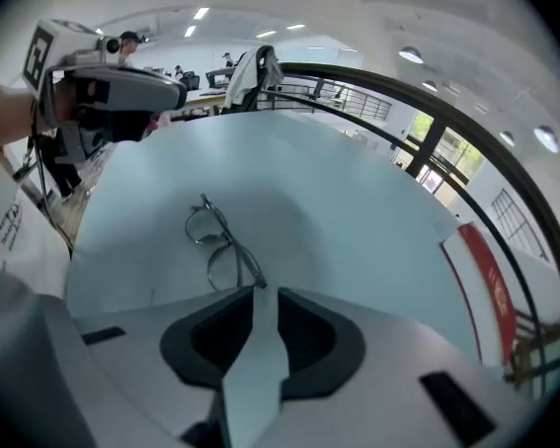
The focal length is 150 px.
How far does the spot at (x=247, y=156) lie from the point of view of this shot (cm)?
Approximately 31.9 centimeters
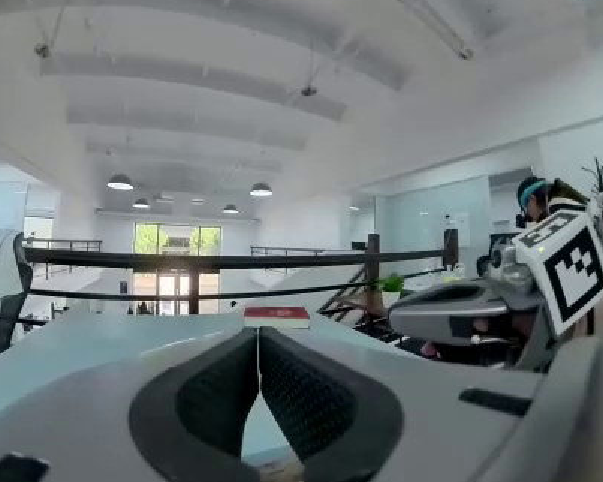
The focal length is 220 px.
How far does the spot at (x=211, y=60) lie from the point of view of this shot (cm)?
Approximately 283.3 centimeters
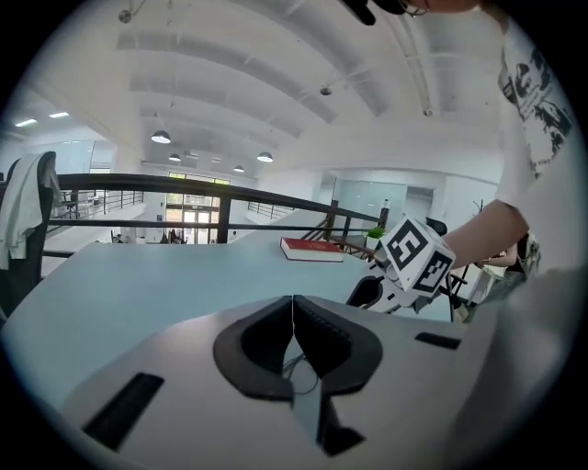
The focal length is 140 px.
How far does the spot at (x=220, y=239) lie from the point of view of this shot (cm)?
Approximately 75.9 centimeters
